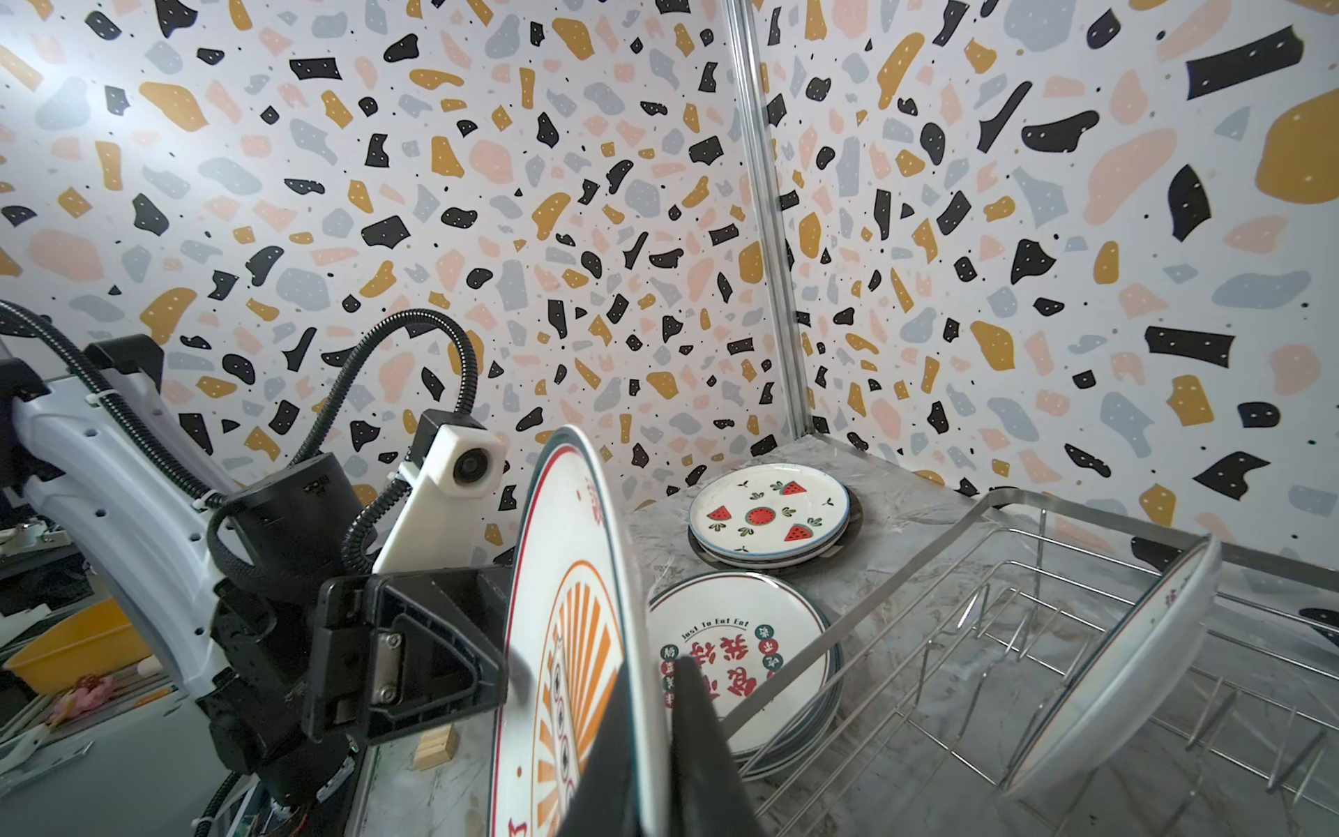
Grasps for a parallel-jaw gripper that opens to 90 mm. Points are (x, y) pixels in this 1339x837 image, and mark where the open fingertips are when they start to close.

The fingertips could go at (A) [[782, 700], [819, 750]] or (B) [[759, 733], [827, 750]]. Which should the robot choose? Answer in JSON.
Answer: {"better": "A", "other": "finger_hits_object"}

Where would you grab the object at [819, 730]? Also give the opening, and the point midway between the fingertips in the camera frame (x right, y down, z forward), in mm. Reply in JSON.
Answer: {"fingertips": [[768, 721], [871, 679]], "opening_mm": 82, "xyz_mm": [118, 195, 341]}

